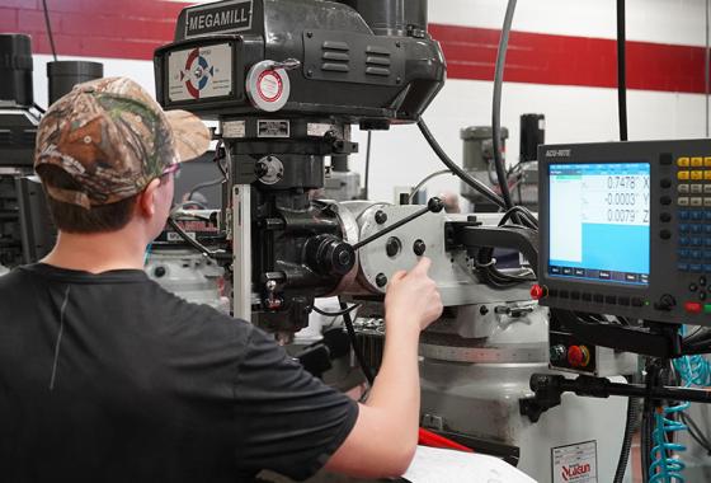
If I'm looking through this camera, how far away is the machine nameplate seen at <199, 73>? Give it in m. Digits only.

2.89

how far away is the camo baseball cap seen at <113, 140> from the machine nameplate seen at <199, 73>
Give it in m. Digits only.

0.64

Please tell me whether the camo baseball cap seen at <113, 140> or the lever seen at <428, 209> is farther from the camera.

lever

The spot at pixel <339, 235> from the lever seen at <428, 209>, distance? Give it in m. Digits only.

0.20

